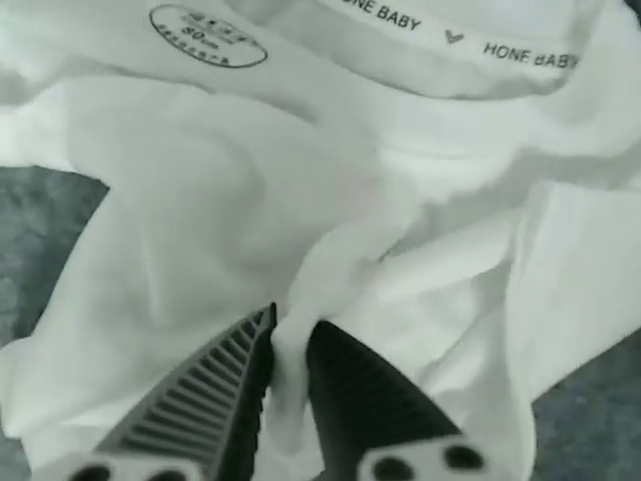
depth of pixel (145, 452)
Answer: Roughly 8 cm.
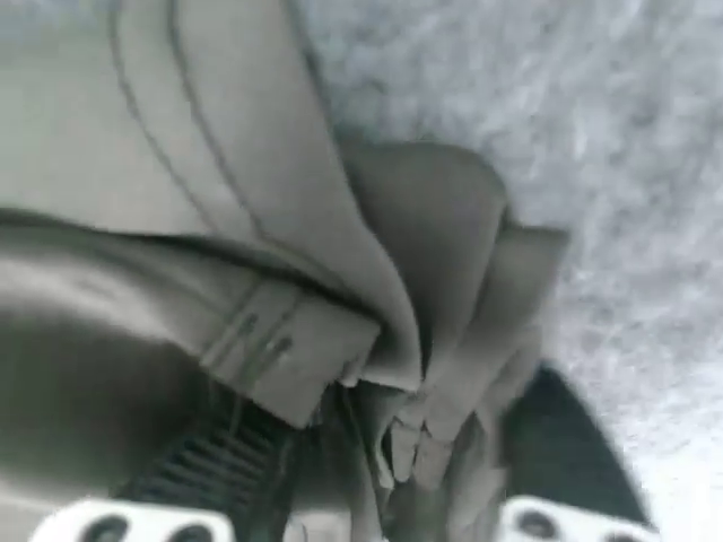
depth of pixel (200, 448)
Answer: Roughly 9 cm.
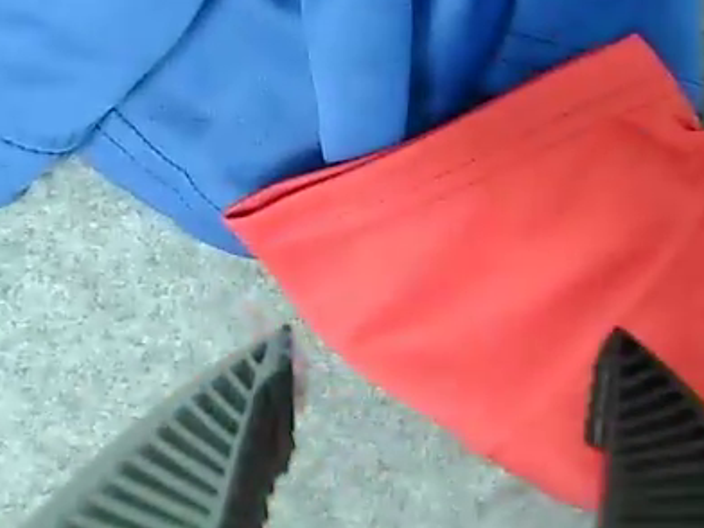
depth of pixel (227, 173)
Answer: Roughly 20 cm.
